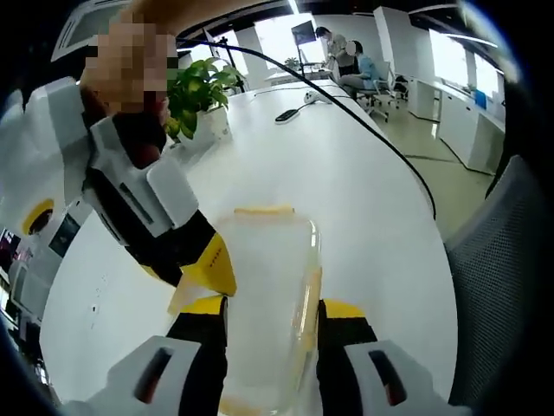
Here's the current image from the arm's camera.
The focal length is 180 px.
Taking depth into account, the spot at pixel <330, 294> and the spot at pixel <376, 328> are 66mm apart.
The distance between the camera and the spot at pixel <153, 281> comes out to 230mm.
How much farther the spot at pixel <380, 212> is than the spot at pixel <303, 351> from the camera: 92mm.
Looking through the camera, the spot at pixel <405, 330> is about 123mm away.
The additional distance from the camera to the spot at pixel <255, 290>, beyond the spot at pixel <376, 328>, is 60mm.
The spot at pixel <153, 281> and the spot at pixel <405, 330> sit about 343mm from each other.
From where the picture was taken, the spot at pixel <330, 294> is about 176mm away.
